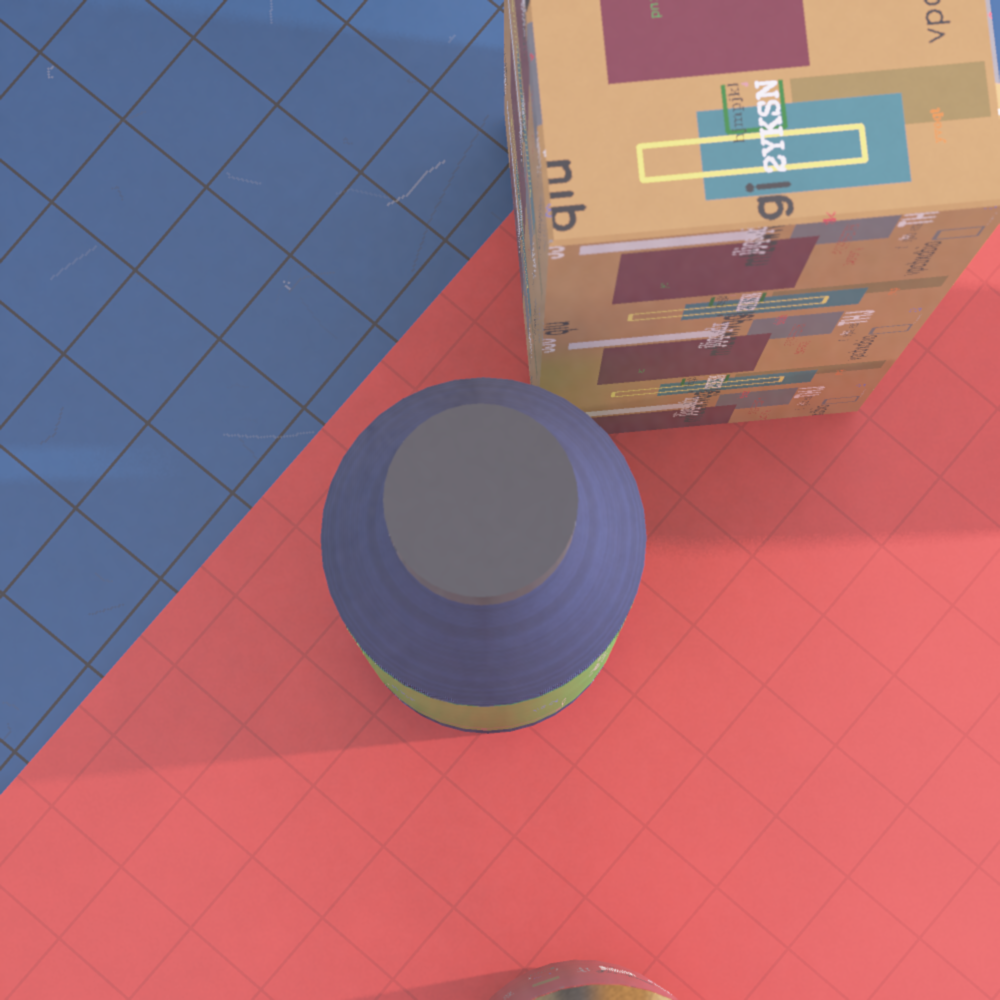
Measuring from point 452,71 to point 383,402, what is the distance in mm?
74

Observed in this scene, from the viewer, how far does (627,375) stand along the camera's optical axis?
0.517 metres

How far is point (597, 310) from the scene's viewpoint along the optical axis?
17.88 inches

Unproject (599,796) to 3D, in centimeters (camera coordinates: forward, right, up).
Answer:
(57.7, 2.1, -6.2)

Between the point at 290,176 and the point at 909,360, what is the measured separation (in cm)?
13.8

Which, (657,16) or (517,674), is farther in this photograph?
(517,674)

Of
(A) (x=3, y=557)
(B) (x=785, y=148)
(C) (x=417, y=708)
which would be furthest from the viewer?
(A) (x=3, y=557)

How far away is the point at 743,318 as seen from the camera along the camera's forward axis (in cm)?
47.3

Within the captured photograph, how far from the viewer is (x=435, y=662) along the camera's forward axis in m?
0.460

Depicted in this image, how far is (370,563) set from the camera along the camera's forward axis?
45.4cm

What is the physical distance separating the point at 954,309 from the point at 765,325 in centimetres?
12.1

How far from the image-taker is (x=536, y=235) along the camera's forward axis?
0.457 meters

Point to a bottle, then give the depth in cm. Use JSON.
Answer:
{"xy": [484, 551], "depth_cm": 42.3}

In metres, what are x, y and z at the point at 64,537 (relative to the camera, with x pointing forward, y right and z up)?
(0.586, -0.092, -0.008)

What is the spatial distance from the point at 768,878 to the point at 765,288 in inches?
6.65

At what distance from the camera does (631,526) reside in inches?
18.38

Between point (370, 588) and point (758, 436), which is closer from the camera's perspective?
point (370, 588)

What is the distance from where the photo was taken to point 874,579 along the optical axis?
58.3cm
